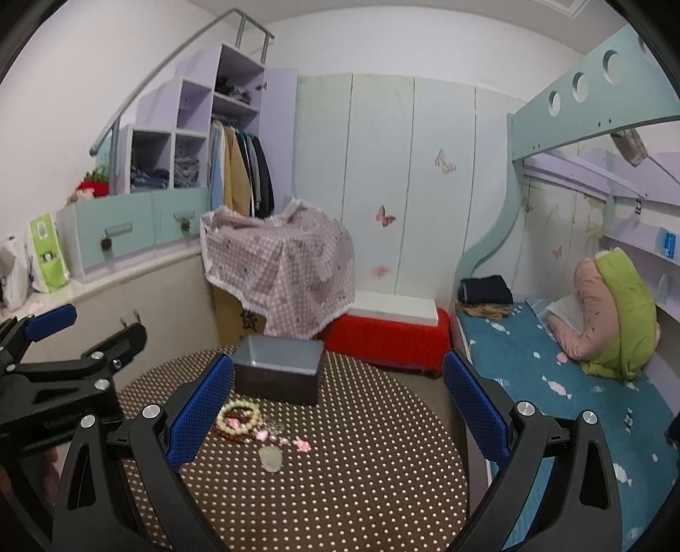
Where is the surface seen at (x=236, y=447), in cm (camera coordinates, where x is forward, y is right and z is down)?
(28.3, -14.1, 23.4)

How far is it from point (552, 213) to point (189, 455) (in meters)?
1.932

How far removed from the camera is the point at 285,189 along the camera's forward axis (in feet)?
5.365

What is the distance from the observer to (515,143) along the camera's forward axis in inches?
45.61

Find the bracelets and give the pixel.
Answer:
[238,419]

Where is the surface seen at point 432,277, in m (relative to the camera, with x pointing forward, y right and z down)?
(1.638, 0.603, 0.010)

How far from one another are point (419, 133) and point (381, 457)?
5.348 feet

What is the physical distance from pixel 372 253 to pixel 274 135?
103.1 centimetres

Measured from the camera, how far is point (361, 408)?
380mm

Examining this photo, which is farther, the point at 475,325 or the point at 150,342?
the point at 475,325

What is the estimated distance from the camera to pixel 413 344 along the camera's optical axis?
1.410 m

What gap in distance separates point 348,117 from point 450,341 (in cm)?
151.6

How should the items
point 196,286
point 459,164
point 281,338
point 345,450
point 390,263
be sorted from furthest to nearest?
1. point 390,263
2. point 459,164
3. point 196,286
4. point 281,338
5. point 345,450

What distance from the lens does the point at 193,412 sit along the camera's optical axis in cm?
7.0

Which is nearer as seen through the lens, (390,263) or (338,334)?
(338,334)

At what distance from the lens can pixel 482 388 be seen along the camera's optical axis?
79 mm

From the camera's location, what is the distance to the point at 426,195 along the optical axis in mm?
1501

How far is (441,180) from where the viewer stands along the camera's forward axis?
56.95 inches
